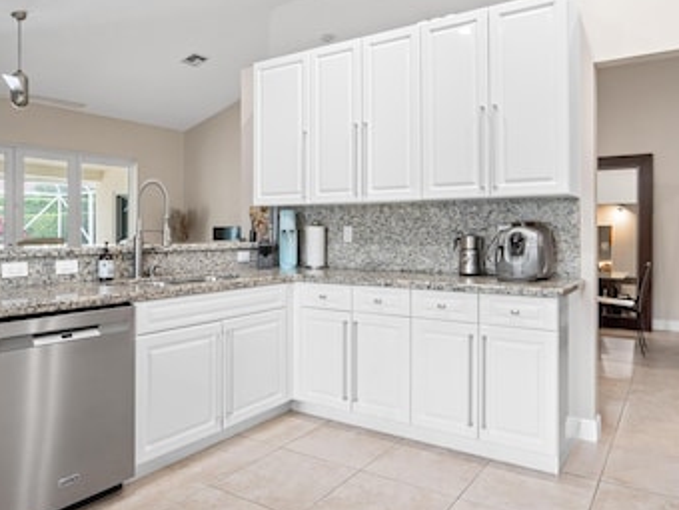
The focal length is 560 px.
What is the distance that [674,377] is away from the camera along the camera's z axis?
180 inches

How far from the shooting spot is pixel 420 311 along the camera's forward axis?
10.1 ft

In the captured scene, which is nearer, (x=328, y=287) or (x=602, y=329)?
(x=328, y=287)

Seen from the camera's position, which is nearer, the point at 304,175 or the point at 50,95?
the point at 304,175

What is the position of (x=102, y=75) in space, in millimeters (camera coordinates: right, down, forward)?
(-3021, -2309, 7035)

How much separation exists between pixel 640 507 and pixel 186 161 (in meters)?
8.66

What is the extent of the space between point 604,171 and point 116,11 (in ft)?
18.7

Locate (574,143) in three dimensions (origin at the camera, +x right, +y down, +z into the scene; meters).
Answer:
(1.24, -0.60, 2.91)

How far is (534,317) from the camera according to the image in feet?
8.92

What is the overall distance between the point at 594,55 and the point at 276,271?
2.41 m

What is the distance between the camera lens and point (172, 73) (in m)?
7.37

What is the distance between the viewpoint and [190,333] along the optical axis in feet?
9.35

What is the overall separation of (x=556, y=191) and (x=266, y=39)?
4777 mm

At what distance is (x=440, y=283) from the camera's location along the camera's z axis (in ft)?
9.85

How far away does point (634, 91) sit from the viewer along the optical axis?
6.51m

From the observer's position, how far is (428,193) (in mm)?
3283

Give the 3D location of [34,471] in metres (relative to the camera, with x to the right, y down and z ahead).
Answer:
(-1.19, 0.83, 2.24)

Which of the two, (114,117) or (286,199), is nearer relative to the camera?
(286,199)

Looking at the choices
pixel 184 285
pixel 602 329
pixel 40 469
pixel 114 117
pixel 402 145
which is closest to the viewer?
pixel 40 469

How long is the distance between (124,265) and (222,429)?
3.59 ft

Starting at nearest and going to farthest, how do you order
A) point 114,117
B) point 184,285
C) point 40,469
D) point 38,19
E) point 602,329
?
point 40,469, point 184,285, point 38,19, point 602,329, point 114,117

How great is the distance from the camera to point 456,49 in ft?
10.2

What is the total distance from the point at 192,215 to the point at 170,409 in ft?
24.0
